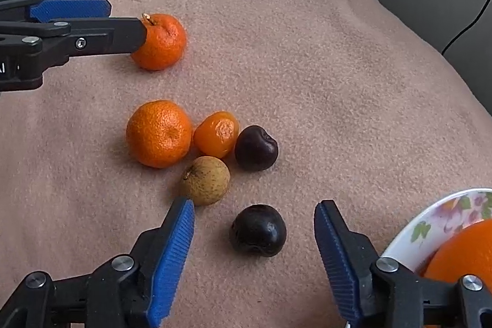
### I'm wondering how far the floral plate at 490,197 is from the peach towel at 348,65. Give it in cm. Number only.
13.8

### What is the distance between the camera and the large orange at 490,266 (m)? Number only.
0.087

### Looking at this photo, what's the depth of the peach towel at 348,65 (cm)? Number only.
21.4

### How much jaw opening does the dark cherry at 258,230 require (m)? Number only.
0.026

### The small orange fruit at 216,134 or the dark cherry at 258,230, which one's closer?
dark cherry

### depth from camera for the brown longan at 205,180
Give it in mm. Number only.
146

